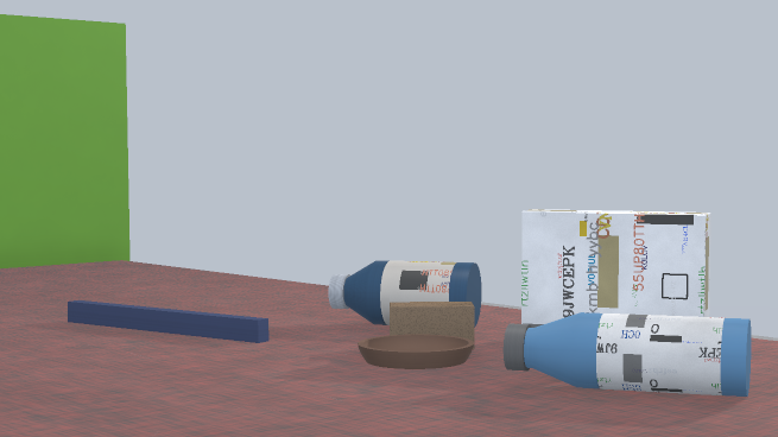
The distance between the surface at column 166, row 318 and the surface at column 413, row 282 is 20.5 centimeters.
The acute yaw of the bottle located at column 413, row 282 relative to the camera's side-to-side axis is 17°.
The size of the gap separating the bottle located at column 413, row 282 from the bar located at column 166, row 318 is 9.6 centimeters.
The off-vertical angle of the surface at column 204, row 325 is 0°.
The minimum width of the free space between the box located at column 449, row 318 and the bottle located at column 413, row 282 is 6.4 centimeters.
